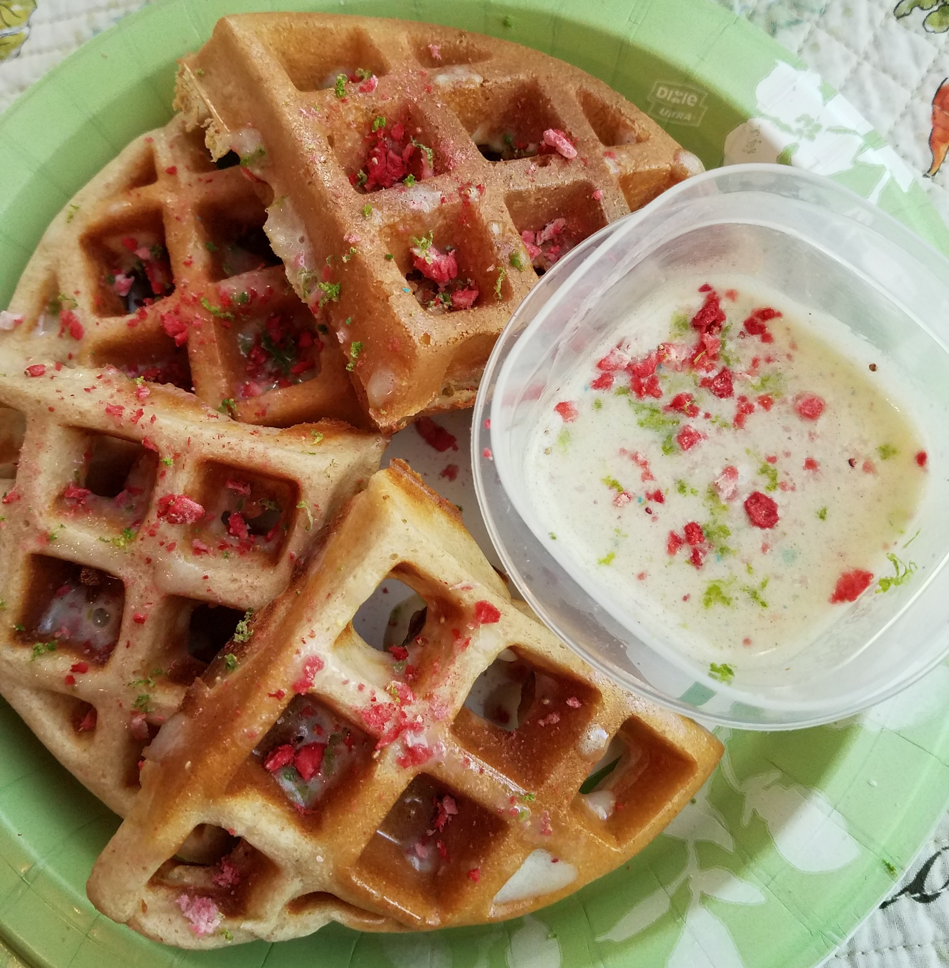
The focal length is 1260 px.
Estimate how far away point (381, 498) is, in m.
0.252
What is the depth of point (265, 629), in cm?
25.5
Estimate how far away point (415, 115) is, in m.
0.275
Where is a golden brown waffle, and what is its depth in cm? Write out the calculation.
Location: (393, 757)
Edge pixels: (103, 854), (693, 723)
Size in pixels = sqrt((693 - 103)^2 + (854 - 723)^2) = 604 px
Real size ≈ 12.3 cm
Distance = focal length * real size / size in pixels = 1260 * 12.3 / 604 = 25.7 cm
